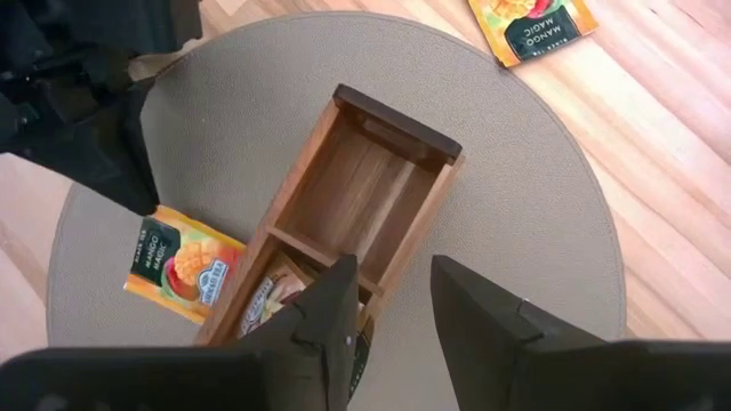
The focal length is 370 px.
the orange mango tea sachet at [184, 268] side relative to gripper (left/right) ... left
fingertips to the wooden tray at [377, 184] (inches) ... 5.2
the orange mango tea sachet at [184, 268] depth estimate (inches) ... 9.2
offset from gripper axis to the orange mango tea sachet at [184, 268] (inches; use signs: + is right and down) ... [-4.9, 2.5]
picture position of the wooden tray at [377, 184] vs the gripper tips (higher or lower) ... higher
